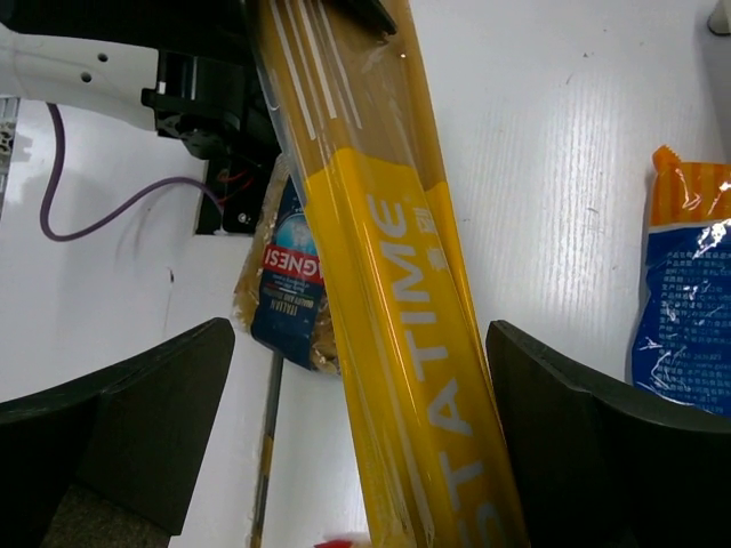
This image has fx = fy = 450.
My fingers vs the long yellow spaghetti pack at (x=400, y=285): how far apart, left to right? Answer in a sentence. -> The lateral move that lines the hand up with the long yellow spaghetti pack at (x=400, y=285) is 1.3 centimeters right.
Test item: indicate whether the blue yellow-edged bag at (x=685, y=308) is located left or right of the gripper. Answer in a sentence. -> The blue yellow-edged bag at (x=685, y=308) lies to the gripper's right.
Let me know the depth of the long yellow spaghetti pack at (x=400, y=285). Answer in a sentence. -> Relative to the camera, the long yellow spaghetti pack at (x=400, y=285) sits at a depth of 12.2 centimeters.
